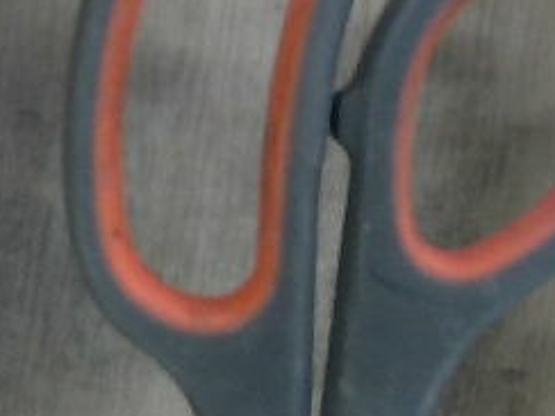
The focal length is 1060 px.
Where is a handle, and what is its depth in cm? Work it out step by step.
Location: (233, 348)
Edges: (66, 163), (317, 193)
Span in pixels = sqrt((317 - 66)^2 + (193 - 163)^2) = 253 px
Actual span: about 3.3 cm
Depth = focal length * actual span / span in pixels = 1060 * 3.3 / 253 = 13.8 cm
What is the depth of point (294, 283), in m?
0.136
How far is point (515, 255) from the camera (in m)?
0.137
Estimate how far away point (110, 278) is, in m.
0.138
